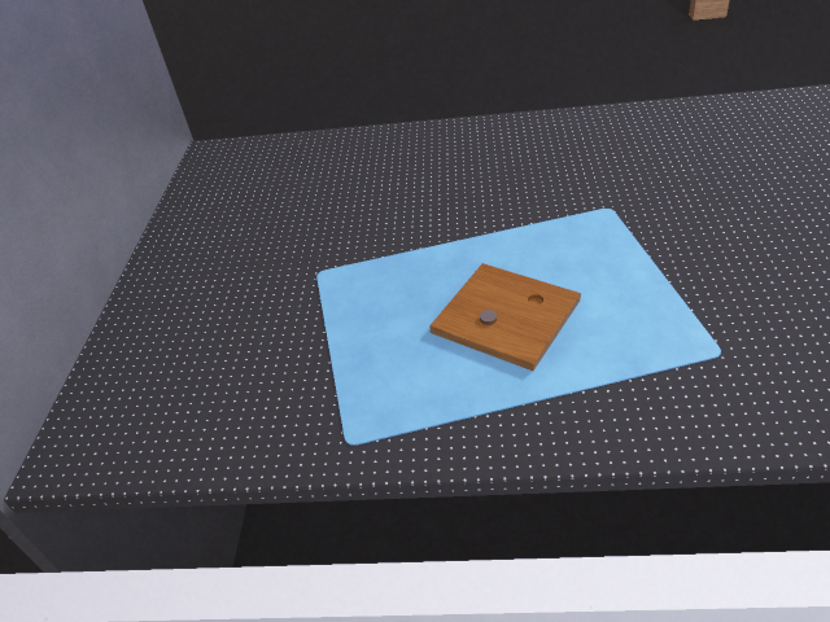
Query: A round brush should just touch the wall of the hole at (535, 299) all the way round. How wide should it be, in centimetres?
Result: 2 centimetres
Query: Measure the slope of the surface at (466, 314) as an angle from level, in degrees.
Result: 0 degrees
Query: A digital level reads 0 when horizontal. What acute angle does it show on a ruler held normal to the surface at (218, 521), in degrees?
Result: 0 degrees
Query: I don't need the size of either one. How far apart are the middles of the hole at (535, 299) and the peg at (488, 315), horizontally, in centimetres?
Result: 7 centimetres
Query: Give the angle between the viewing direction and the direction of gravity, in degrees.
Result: 48 degrees
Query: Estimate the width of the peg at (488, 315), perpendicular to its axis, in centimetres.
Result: 2 centimetres
